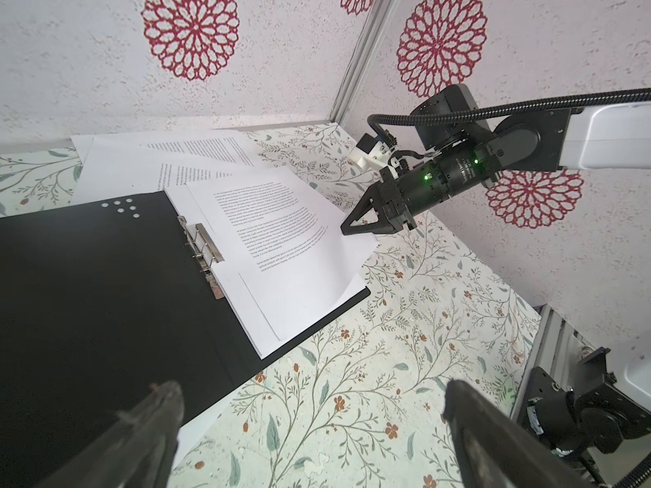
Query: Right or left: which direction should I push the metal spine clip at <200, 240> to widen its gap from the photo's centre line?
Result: left
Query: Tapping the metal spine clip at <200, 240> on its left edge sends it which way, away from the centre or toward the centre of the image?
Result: toward the centre
